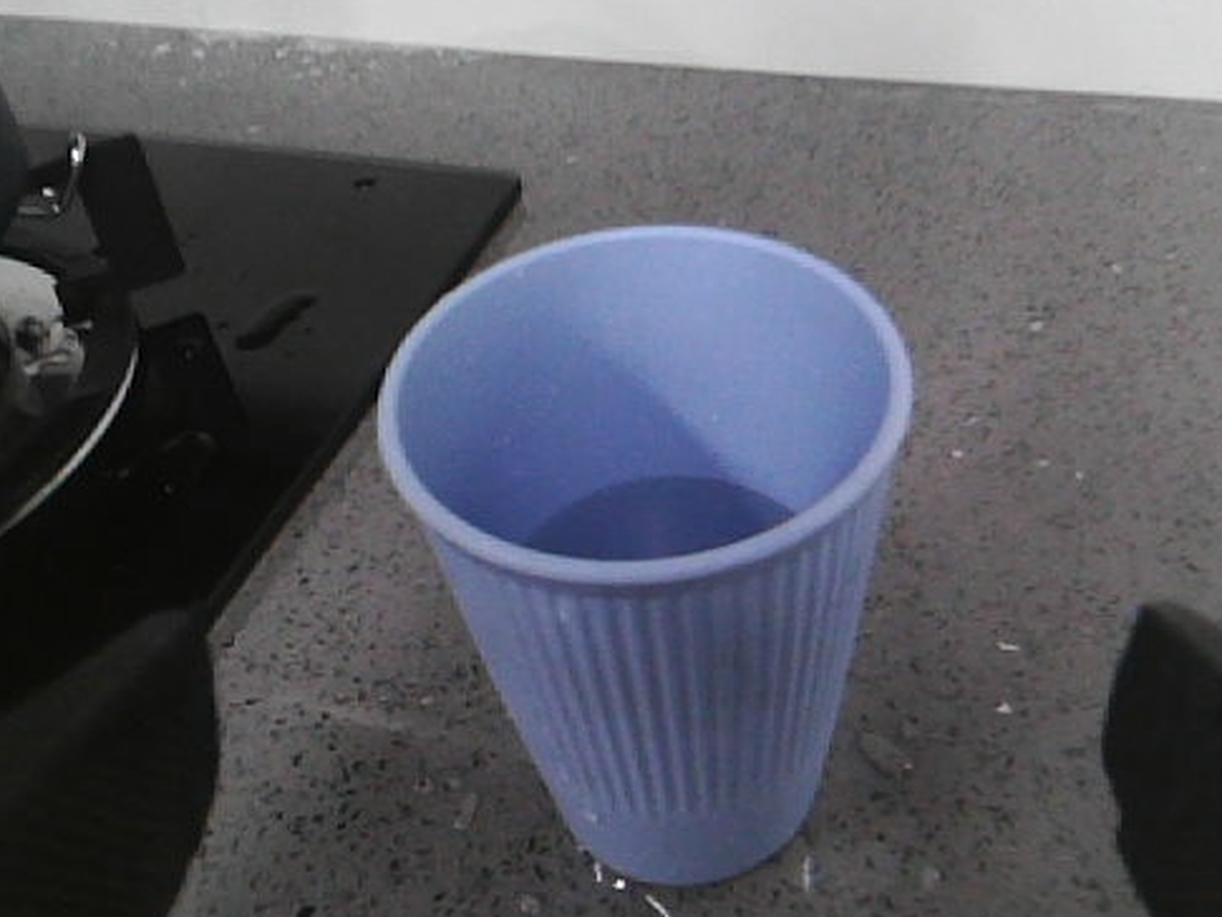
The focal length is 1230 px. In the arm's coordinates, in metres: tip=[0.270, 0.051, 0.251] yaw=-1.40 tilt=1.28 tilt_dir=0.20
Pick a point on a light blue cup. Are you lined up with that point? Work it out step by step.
Light blue cup: at (648, 424)
Where the gripper would land, going straight down: below the picture
Offset right in the picture ≈ -0.011 m
Offset up in the picture ≈ 0.107 m
Picture right, in the arm's axes = (cos(yaw), sin(yaw)) = (cos(-1.40), sin(-1.40)) = (0.170, -0.985)
Picture up, in the arm's axes = (-sin(yaw), cos(yaw)) = (0.985, 0.170)
Move = offset right · picture right + offset up · picture up = -0.011 · (0.170, -0.985) + 0.107 · (0.985, 0.170) = (0.104, 0.029) m
New position = tip + move = (0.270, 0.051) + (0.104, 0.029) = (0.374, 0.080) m
Length of the move = √(0.104² + 0.029²) = 0.108 m
Lined up (within 0.02 m)? 0.108 ≥ 0.02, so no
